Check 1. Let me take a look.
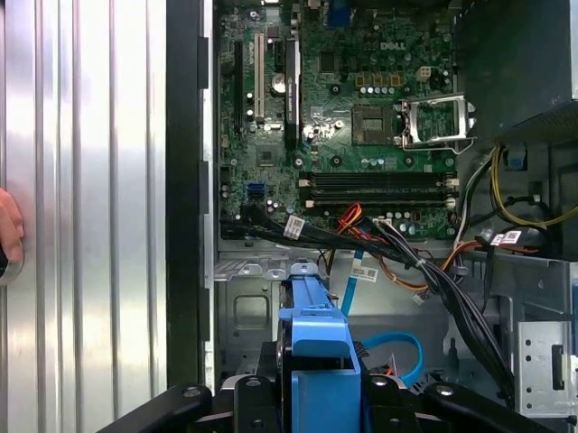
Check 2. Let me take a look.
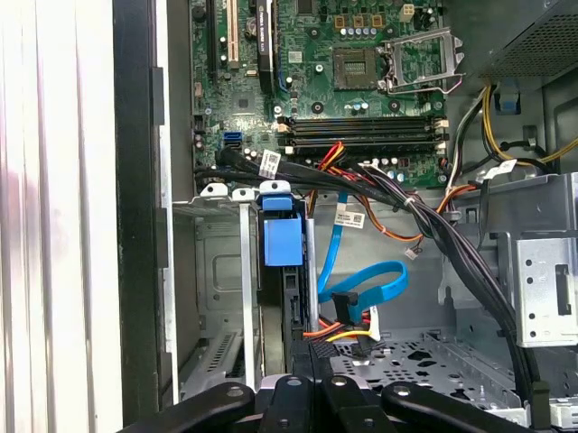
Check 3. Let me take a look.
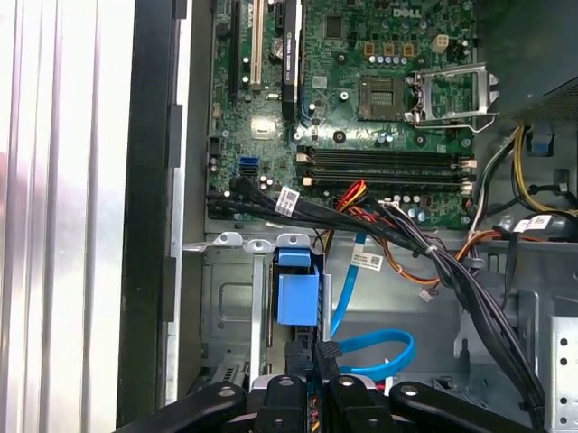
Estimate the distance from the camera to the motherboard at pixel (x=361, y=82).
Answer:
33.4 cm.
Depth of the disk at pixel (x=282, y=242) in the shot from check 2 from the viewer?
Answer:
20.2 cm.
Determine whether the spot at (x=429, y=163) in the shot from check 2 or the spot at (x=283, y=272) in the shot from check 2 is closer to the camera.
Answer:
The spot at (x=283, y=272) in the shot from check 2.
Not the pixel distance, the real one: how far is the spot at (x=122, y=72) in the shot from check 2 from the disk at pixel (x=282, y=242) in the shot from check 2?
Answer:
12.3 cm.
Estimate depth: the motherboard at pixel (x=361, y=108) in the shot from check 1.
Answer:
37.2 cm.
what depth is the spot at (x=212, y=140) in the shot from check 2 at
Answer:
34.4 cm.
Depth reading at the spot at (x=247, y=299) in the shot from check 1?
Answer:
38.0 cm.
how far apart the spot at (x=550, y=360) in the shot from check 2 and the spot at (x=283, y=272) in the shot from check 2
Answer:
17.7 cm.
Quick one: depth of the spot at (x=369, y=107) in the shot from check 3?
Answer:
33.3 cm.
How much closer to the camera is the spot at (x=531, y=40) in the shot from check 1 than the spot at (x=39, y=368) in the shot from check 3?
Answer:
7.4 cm.
